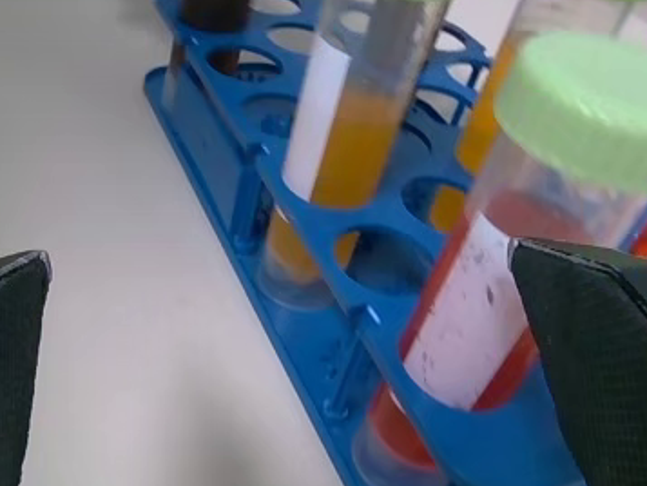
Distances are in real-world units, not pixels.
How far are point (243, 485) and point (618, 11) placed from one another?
0.513 ft

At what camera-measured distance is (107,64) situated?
0.995ft

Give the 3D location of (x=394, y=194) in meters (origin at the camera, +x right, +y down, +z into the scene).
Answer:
(0.020, -0.014, 0.214)

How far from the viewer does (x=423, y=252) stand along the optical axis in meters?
0.20

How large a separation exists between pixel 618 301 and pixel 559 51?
2.36 inches

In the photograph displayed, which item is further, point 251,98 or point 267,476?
point 251,98

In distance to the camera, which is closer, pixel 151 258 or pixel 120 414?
pixel 120 414

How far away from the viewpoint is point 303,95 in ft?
0.61

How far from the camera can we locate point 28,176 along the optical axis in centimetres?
23.6

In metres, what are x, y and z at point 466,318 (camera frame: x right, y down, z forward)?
(0.027, 0.015, 0.144)

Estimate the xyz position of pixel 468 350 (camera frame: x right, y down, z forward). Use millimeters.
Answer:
(29, 22, 149)

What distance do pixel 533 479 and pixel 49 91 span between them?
22.5 cm

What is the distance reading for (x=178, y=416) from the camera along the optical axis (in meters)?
0.18

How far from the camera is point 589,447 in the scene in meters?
0.09

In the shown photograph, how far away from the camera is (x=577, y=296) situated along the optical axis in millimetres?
90

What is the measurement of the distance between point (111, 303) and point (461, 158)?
117mm

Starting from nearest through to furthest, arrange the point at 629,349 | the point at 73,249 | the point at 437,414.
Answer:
the point at 629,349, the point at 437,414, the point at 73,249

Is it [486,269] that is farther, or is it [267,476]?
[267,476]

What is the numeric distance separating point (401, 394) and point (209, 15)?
16.5cm

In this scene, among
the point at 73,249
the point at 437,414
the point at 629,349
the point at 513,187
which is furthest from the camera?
the point at 73,249

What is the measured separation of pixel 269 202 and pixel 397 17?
0.08 metres

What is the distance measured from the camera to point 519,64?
127mm

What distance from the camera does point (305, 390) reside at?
198mm
